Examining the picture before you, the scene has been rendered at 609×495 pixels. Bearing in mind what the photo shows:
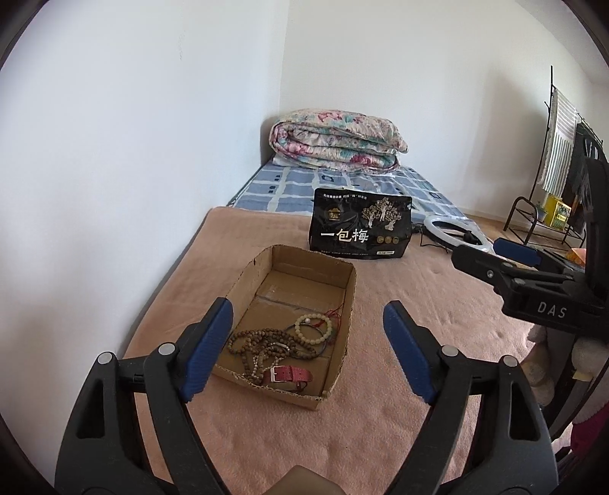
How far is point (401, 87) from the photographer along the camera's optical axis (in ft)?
4.344

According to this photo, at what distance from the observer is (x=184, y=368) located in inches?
2.68

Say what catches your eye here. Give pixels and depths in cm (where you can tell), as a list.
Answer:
- pale bead bracelet (314,327)
- white ring light (449,224)
- open cardboard box (344,304)
- red watch strap (289,375): 23.1 cm
- black snack bag (359,229): 52.0 cm
- folded floral quilt (334,138): 114.0 cm

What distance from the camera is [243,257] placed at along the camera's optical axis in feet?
1.649

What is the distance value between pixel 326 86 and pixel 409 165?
0.860 metres

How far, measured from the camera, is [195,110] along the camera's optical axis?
44.6cm

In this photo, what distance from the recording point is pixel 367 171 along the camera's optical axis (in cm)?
122.1

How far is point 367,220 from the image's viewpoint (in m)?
0.518

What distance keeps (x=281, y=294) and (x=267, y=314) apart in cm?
5.0

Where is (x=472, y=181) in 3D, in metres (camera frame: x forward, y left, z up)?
(1.630, -1.467, 0.518)

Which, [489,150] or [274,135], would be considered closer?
[274,135]

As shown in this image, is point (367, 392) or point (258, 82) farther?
point (258, 82)

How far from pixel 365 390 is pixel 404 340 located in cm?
24.6

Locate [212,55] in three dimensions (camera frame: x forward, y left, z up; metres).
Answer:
(0.423, 0.238, 0.468)

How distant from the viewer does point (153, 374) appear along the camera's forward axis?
0.060m

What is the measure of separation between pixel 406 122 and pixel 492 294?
1457mm

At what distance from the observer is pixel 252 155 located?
1.024m
